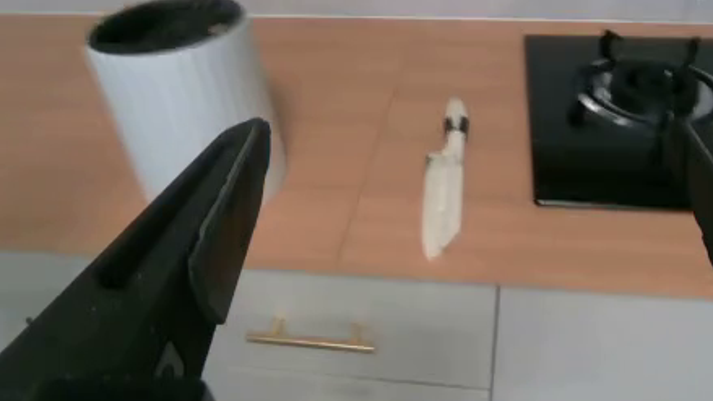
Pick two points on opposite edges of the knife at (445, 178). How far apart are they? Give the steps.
Physical span ≈ 4.2 cm
Edges: (424, 177), (463, 180)
Apparent span = √((463 - 424)² + (180 - 177)²) = 39 px
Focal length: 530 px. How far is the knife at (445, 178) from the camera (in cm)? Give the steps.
Distance = focal length · physical span / apparent span = 530 · 4.2 / 39 = 57.1 cm
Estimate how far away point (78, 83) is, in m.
0.813
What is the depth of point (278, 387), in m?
0.690
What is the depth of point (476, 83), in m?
0.753
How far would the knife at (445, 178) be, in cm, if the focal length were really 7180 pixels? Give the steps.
Distance = focal length · physical span / apparent span = 7180 · 4.2 / 39 = 773.2 cm
